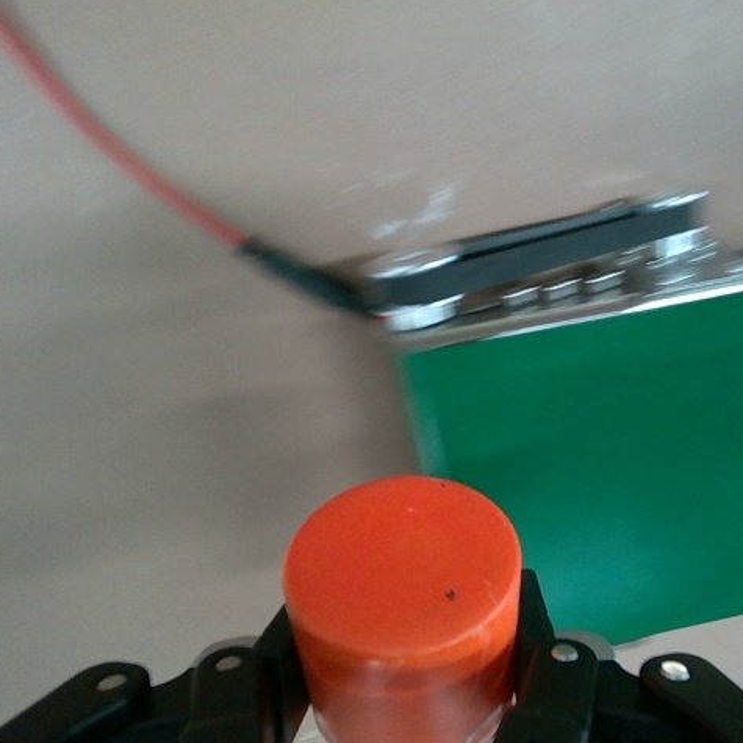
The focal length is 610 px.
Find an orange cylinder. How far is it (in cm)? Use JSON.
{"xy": [401, 574], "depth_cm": 11.1}
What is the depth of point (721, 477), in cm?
23.0
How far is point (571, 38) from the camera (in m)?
0.227
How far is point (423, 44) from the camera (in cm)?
22.2
